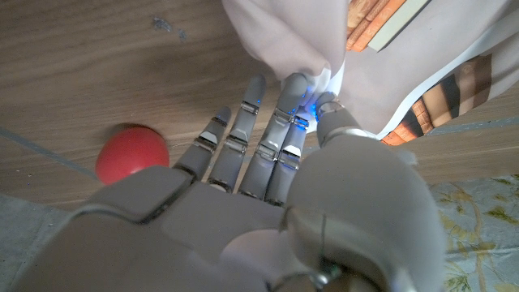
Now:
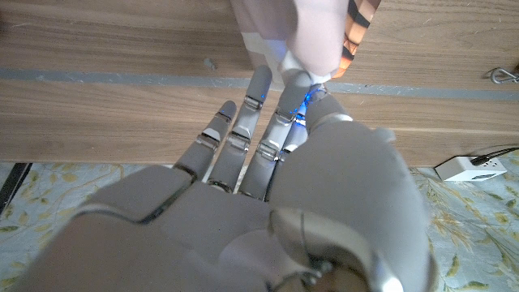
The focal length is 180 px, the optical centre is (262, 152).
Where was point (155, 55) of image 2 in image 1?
hidden
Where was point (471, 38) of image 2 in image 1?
out of view
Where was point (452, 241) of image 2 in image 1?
out of view
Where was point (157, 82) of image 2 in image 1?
hidden
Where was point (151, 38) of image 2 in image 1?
hidden
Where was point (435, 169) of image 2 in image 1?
out of view
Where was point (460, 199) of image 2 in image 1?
out of view
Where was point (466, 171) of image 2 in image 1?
out of view
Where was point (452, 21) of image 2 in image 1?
out of view
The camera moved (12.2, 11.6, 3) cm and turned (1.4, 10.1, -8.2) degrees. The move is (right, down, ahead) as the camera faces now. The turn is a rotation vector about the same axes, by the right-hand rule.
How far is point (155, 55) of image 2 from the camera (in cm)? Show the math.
Match in image 1: hidden, so can't triangulate
Depth by eye: about 25.4 cm
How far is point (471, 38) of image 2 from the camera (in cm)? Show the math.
Match in image 1: out of view, so can't triangulate
Depth by eye: about 25.4 cm
